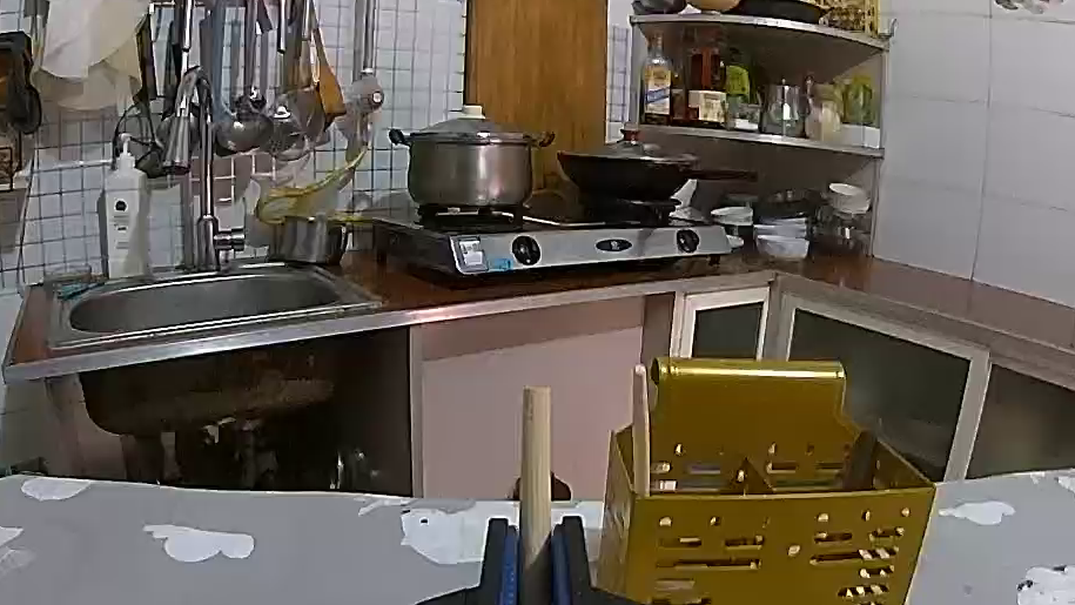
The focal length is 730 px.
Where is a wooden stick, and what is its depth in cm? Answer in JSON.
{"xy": [535, 428], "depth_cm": 14.4}
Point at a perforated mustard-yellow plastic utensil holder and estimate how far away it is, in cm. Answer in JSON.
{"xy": [777, 577], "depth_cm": 31.1}
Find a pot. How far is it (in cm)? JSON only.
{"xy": [457, 168], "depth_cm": 132.3}
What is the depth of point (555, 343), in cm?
135.6
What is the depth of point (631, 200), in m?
1.565
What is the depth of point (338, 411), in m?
1.379
